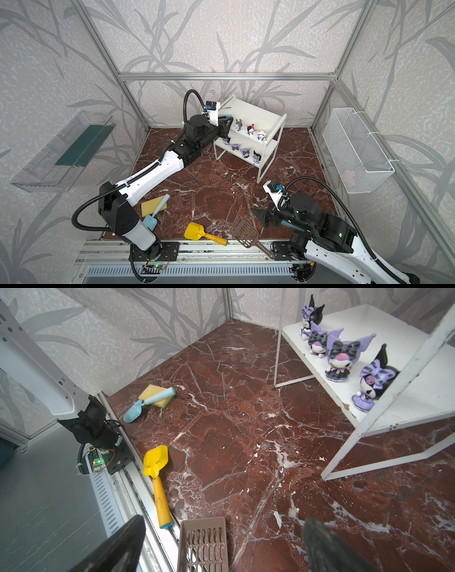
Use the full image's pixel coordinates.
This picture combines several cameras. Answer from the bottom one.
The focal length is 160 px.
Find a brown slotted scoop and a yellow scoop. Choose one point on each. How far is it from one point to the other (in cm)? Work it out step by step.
Brown slotted scoop: at (203, 541), depth ~ 30.5 cm
Yellow scoop: at (156, 460), depth ~ 40.0 cm
Offset in the image plane ~ 18.1 cm
Depth offset = 40.0 - 30.5 = 9.5 cm
Distance = sqrt(offset in the image plane**2 + depth offset**2) = sqrt(18.1**2 + 9.5**2) = 20.4 cm
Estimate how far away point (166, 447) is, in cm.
44.6
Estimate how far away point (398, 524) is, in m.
0.27
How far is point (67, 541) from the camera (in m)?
0.35
